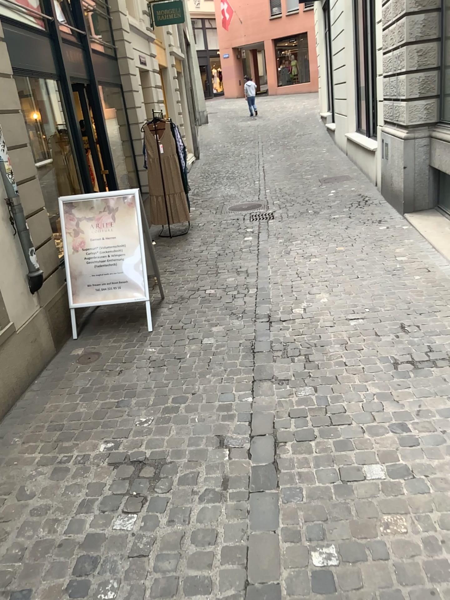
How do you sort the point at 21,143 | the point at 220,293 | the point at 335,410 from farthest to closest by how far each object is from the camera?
the point at 220,293 → the point at 21,143 → the point at 335,410

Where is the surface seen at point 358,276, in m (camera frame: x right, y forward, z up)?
(1.25, 4.63, 0.16)

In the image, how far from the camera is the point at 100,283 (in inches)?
161

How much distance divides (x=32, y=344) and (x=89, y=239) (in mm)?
1051

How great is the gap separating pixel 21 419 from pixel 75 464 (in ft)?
2.08

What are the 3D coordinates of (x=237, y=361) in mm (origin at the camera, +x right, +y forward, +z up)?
(86, 3375, -455)

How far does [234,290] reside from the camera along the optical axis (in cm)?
468

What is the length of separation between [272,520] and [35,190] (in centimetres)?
284

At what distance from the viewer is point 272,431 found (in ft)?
8.48

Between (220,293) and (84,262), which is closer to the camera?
(84,262)

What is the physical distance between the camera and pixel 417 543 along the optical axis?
5.97ft

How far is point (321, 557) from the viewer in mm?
1806

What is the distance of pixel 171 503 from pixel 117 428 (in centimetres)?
71

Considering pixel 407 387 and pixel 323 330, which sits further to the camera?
pixel 323 330

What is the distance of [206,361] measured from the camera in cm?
343

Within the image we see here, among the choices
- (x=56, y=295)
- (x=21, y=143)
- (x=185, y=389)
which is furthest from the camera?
(x=56, y=295)

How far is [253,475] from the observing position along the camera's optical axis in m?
2.29

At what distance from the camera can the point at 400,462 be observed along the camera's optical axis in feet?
7.33

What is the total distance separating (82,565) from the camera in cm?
191

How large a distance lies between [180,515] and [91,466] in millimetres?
614

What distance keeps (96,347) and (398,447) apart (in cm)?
238

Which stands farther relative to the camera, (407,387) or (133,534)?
(407,387)

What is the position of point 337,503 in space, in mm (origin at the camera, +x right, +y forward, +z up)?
(465, 2047, -861)
